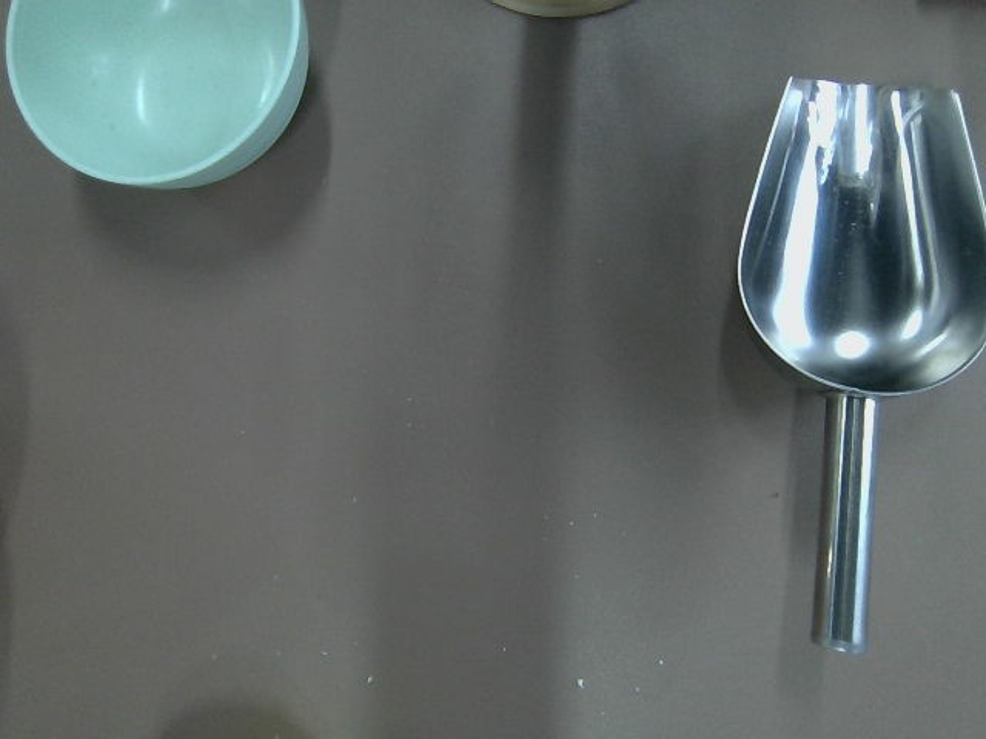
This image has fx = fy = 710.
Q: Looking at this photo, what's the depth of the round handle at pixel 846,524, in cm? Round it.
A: 26
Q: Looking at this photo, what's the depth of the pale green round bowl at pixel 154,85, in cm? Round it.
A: 35
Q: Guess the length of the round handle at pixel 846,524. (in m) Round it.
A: 0.09
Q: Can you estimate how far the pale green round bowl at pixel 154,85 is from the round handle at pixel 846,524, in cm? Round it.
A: 37
